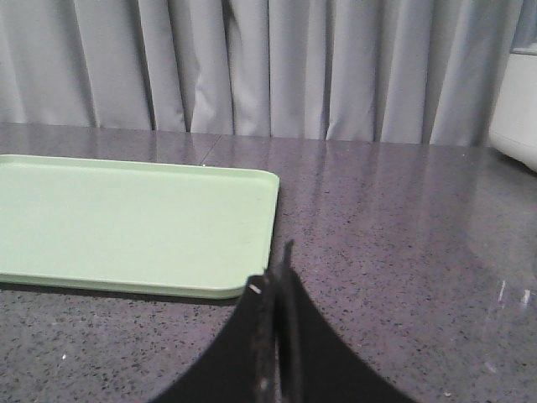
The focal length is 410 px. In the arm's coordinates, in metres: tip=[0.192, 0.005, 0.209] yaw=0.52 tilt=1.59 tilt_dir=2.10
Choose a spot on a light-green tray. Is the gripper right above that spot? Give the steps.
Light-green tray: at (135, 222)
Spot straight below the gripper: below the picture
Gap right in the picture ≈ -0.129 m
Gap up in the picture ≈ 0.259 m
Picture right, in the arm's axes = (cos(yaw), sin(yaw)) = (cos(0.52), sin(0.52)) = (0.868, 0.497)
Picture up, in the arm's axes = (-sin(yaw), cos(yaw)) = (-0.497, 0.868)
Move = gap right × picture right + gap up × picture up = -0.129 × (0.868, 0.497) + 0.259 × (-0.497, 0.868) = (-0.241, 0.161) m
New position = tip + move = (0.192, 0.005) + (-0.241, 0.161) = (-0.049, 0.166) m
Length of the move = √((-0.241)² + 0.161²) = 0.290 m
Lined up (within 0.02 m)? 0.290 ≥ 0.02, so no
